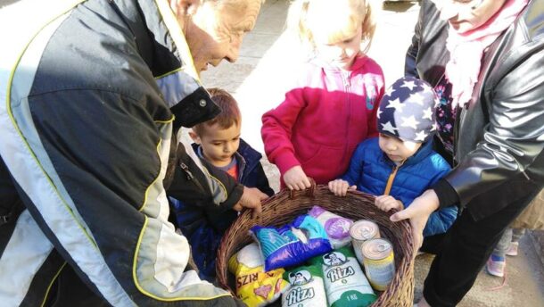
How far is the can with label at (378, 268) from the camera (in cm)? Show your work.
Opposite edges: (376, 238), (382, 291)
Physical span ≈ 18.3 cm
Span in the image = √((382 - 376)² + (291 - 238)²) = 53 px
Focal length ≈ 450 px
Distance from the camera = focal length × physical span / span in the image = 450 × 18.3 / 53 = 155.4 cm
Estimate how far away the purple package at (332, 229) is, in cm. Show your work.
Opposite edges: (315, 205), (344, 246)
Physical span ≈ 19.8 cm
Span in the image = √((344 - 315)² + (246 - 205)²) = 50 px
Distance from the camera = focal length × physical span / span in the image = 450 × 19.8 / 50 = 178.2 cm
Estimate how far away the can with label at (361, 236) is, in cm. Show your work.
Opposite edges: (362, 219), (362, 263)
Physical span ≈ 16.6 cm
Span in the image = 263 - 219 = 44 px
Distance from the camera = focal length × physical span / span in the image = 450 × 16.6 / 44 = 169.8 cm
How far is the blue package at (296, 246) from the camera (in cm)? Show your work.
Opposite edges: (260, 251), (324, 229)
Physical span ≈ 25.6 cm
Span in the image = √((324 - 260)² + (251 - 229)²) = 68 px
Distance from the camera = focal length × physical span / span in the image = 450 × 25.6 / 68 = 169.4 cm
